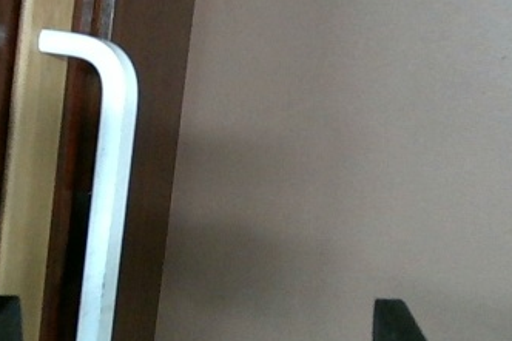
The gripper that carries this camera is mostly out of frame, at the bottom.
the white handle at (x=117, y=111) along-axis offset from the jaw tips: 27 millimeters
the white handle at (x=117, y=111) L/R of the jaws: left
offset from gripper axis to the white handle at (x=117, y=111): left 26 millimeters, up 58 millimeters
